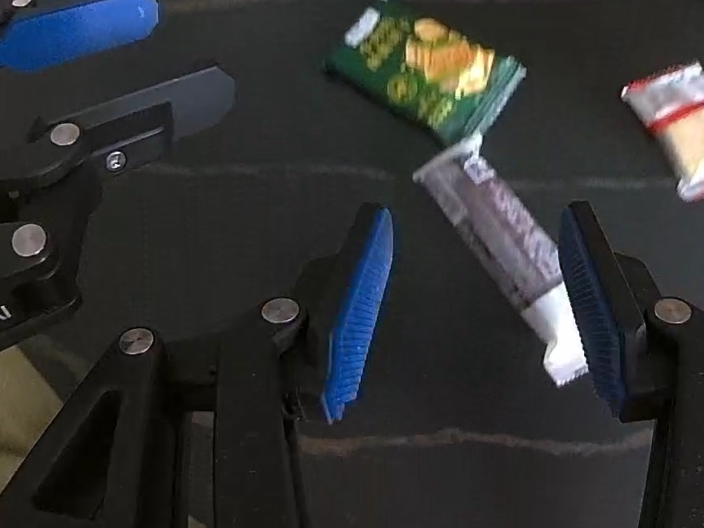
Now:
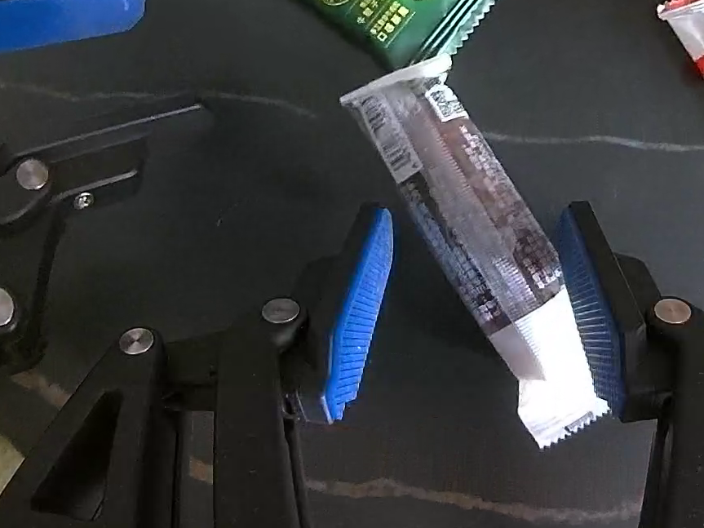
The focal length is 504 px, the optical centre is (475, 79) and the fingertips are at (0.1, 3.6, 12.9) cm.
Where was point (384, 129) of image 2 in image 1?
[442, 192]
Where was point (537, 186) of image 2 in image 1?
[543, 217]
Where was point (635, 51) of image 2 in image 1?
[607, 121]
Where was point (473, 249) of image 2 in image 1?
[503, 259]
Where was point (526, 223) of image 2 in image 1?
[538, 238]
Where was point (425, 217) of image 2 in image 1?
[473, 243]
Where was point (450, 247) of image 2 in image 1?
[488, 259]
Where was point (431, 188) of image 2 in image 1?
[474, 224]
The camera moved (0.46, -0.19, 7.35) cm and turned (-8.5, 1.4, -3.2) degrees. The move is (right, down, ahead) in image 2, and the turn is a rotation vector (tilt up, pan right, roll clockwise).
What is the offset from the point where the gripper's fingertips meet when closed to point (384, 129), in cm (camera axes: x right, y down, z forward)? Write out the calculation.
Same point in image 1: (442, 192)
Lens distortion: small
Corrected for the turn = (442, 192) rotated by (8.5, -1.4, 3.2) degrees = (426, 113)
Shift in x = 426 - 384 = 42 px
Pixels from centre = 426 - 475 = -49 px
Depth = (focal length × move right - pixels from centre × move ahead) / shift = (504 × 0.46 - (-49) × 7.35) / 42 = (231.84 - (-360.15)) / 42 = 591.99 / 42 = 14.1 cm
Right of the camera = (x - centre x) × depth / focal length = (384 - 475) × 14.1 / 504 = -2.5 cm
Down from the camera = (y - centre y) × depth / focal length = (129 - 79) × 14.1 / 504 = 1.4 cm
Offset = (right, down, depth) - fingertips = (-2.5, 1.4, 14.1) - (0.1, 3.6, 12.9) = (-2.6, -2.2, 1.2) cm
Between the fingers? no
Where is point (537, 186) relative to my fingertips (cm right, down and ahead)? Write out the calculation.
Same point in image 1: (543, 217)
Lens distortion: too large to triangulate
Estimated depth ≈ 13.7 cm
Right of the camera = (x - centre x) × depth / focal length = (537 - 475) × 13.7 / 504 = 1.7 cm
Down from the camera = (y - centre y) × depth / focal length = (186 - 79) × 13.7 / 504 = 2.9 cm
Offset = (right, down, depth) - fingertips = (1.7, 2.9, 13.7) - (0.1, 3.6, 12.9) = (1.6, -0.7, 0.8) cm
Between the fingers? maybe
